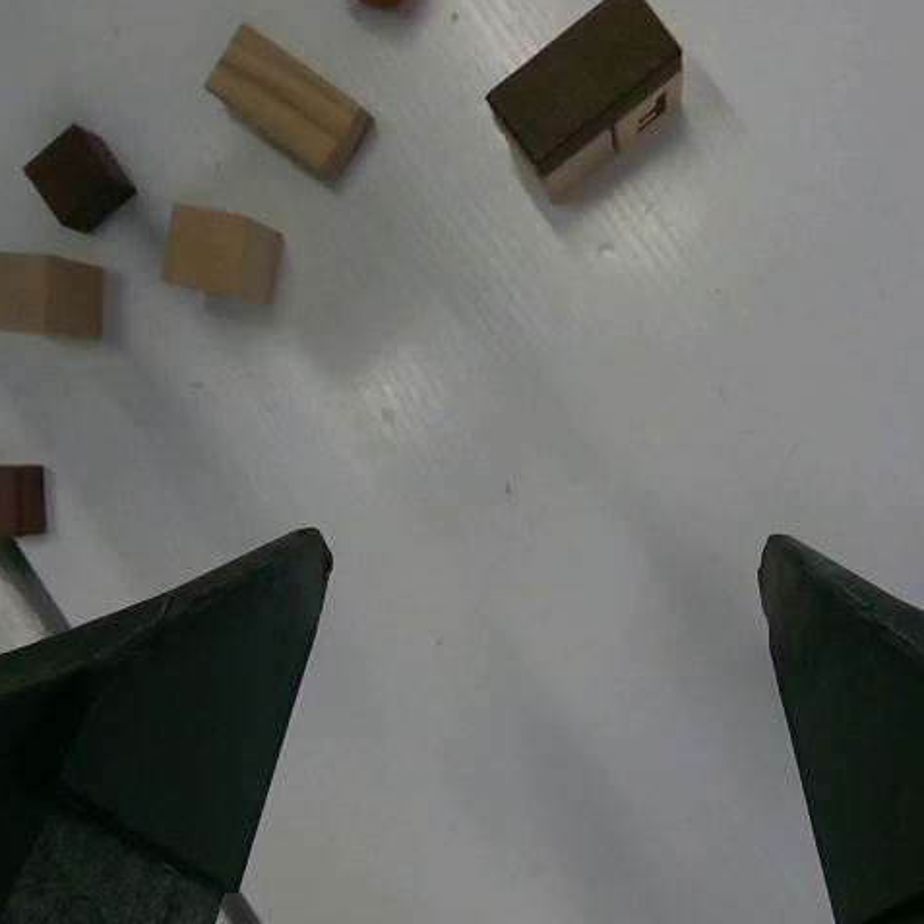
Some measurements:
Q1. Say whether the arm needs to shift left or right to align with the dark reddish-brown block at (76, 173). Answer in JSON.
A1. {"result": "left"}

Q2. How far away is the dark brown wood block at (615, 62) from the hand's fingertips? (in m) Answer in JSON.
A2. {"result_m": 0.175}

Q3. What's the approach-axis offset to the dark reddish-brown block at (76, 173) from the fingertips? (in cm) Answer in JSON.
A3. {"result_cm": 19.5}

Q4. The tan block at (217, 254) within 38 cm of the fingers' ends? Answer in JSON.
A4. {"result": true}

